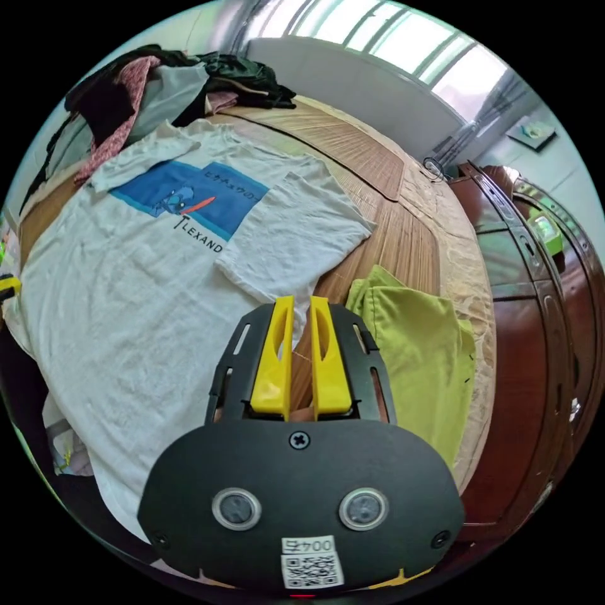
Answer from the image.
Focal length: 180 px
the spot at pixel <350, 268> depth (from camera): 28.3 centimetres
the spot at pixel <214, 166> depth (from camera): 25.5 centimetres
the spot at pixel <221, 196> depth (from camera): 23.8 centimetres
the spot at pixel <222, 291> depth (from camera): 19.7 centimetres
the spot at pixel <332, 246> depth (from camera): 26.7 centimetres
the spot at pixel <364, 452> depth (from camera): 4.0 centimetres
